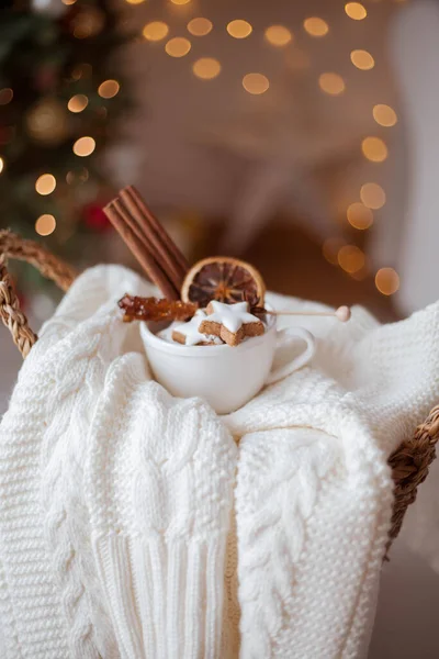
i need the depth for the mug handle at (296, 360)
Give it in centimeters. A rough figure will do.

72cm

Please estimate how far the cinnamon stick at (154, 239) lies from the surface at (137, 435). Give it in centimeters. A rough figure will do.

21cm

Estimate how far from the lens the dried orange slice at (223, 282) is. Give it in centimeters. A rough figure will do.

76cm

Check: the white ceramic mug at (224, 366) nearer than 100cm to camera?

yes

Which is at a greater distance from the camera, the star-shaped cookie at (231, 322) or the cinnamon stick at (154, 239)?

the cinnamon stick

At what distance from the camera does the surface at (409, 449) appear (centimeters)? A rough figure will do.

64cm

